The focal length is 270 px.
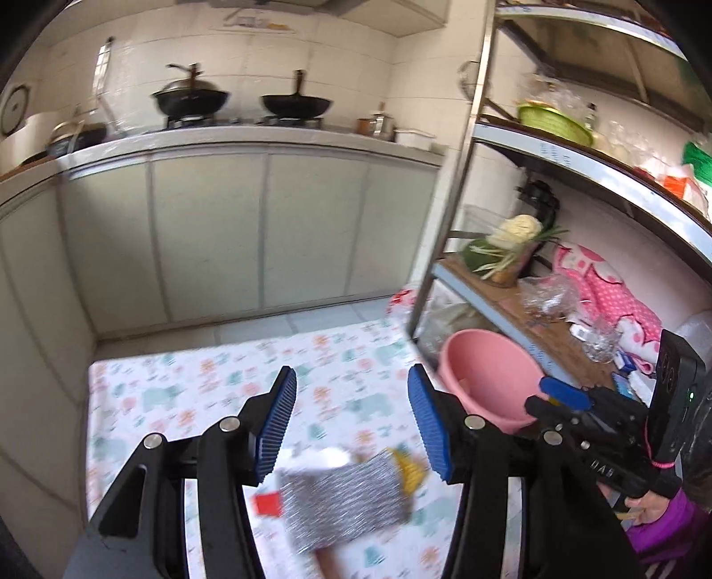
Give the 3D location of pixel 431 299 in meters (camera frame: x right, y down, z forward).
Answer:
(0.318, -0.013, 1.095)

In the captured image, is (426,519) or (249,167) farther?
(249,167)

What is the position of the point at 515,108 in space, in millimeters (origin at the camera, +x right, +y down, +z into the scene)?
(624, -750, 719)

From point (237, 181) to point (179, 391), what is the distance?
2.361ft

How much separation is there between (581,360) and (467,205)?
0.503 m

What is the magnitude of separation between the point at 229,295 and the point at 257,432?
1038 mm

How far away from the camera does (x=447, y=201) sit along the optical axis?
25.64 inches

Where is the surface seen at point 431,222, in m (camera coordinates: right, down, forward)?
(0.369, -0.383, 1.237)

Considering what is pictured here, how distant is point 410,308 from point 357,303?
1.170ft

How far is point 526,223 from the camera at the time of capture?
56.4 centimetres

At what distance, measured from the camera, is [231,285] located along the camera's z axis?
3.233ft

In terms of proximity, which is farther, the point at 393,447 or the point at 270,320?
the point at 270,320

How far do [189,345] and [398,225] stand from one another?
1.025 m

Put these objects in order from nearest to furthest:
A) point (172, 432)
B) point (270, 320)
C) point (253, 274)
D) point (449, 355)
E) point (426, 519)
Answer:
point (426, 519)
point (172, 432)
point (449, 355)
point (253, 274)
point (270, 320)

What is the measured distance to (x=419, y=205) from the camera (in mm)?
1184

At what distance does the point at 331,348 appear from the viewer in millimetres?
415

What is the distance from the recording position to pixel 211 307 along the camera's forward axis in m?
0.994

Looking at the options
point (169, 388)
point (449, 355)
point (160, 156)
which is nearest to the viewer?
point (169, 388)

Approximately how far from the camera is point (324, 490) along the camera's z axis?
0.724 feet

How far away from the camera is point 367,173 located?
3.212ft

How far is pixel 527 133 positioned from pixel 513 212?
1.145 feet

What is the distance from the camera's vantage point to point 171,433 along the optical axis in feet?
0.804

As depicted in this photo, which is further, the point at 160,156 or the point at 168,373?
the point at 160,156
